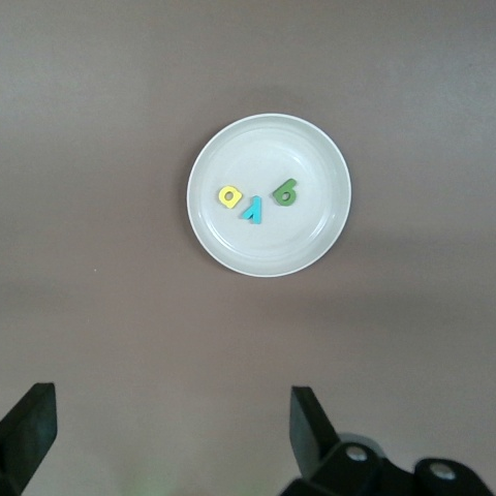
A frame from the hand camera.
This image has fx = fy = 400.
For the TCP to aim directly at the plate at (266, 150), the required in-plane correction is nine centimetres to the right and fourteen centimetres up.
The camera is separated from the plate at (266, 150) by forty-nine centimetres.
